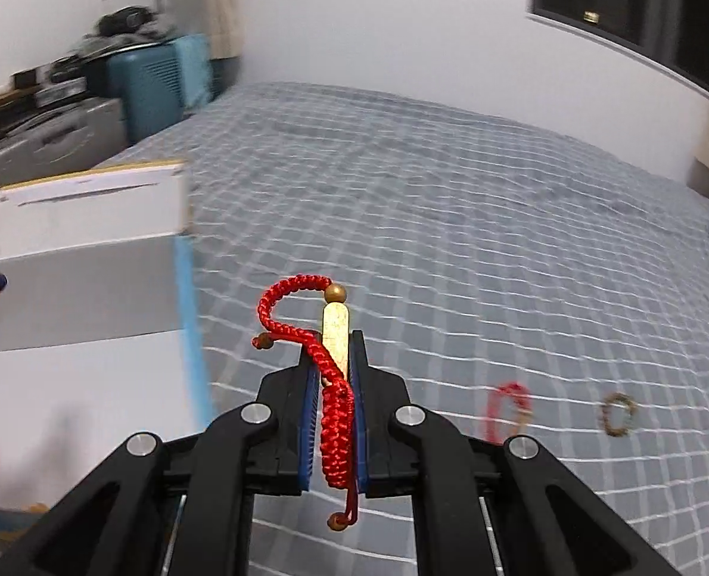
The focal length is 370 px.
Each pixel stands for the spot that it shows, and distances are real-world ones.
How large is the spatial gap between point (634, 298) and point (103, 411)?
0.768m

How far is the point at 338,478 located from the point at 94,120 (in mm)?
969

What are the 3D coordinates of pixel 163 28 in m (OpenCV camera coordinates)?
(-0.564, -0.760, 0.778)

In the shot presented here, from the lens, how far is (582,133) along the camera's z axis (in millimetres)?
959

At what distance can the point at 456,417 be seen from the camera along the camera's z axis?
321mm

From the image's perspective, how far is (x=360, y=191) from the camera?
68.4 cm

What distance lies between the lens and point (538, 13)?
0.774 meters

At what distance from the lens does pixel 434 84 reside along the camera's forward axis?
1004mm

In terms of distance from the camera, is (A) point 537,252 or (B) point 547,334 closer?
(B) point 547,334

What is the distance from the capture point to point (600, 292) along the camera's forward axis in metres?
0.516

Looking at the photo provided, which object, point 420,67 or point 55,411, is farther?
point 420,67

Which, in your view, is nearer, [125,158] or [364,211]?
[364,211]

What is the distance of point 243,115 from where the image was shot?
919 mm

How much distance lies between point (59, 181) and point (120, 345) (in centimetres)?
30.0

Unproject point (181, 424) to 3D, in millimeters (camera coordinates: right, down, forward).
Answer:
(-149, 123, 281)

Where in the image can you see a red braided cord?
(317, 350)

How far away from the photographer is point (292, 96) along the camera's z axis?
40.06 inches

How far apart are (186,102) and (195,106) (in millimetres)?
38
